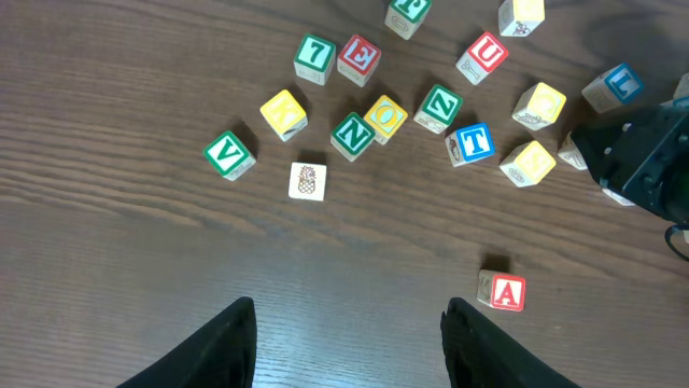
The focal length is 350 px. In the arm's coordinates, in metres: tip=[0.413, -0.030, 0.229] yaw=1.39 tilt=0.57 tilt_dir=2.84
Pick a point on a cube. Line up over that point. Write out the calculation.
Cube: at (314, 58)
Spot straight below the gripper: (325, 257)
Offset right in the image ≈ -0.013 m
Offset up in the image ≈ 0.178 m
Image right, in the arm's axes = (cos(yaw), sin(yaw)) = (cos(1.39), sin(1.39)) = (0.180, 0.984)
Image up, in the arm's axes = (-sin(yaw), cos(yaw)) = (-0.984, 0.180)
Move = offset right × image right + offset up × image up = -0.013 × (0.180, 0.984) + 0.178 × (-0.984, 0.180) = (-0.177, 0.019) m
Target = tip + move = (0.413, -0.030) + (-0.177, 0.019) = (0.236, -0.011) m
Distance to move = √((-0.177)² + 0.019²) = 0.178 m
Already lined up (within 0.02 m)? 0.178 ≥ 0.02, so no
